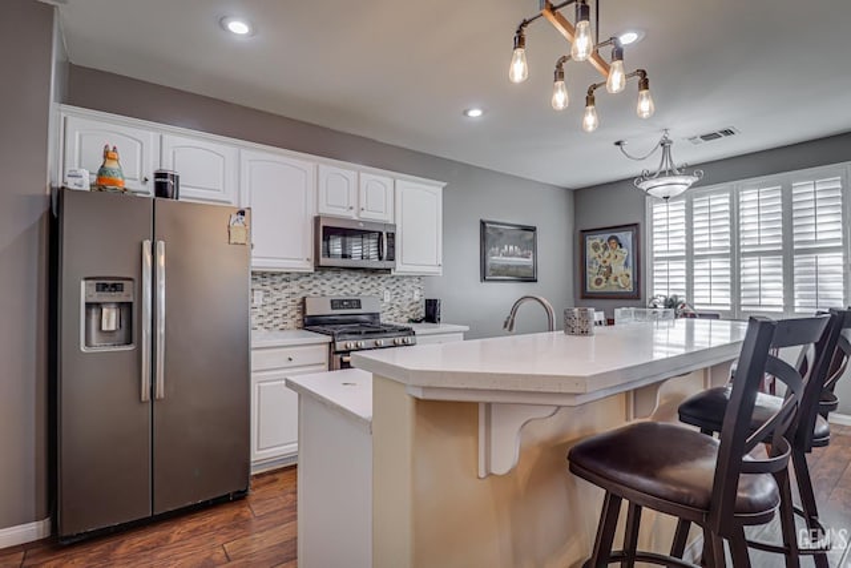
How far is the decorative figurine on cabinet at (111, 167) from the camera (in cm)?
229.1
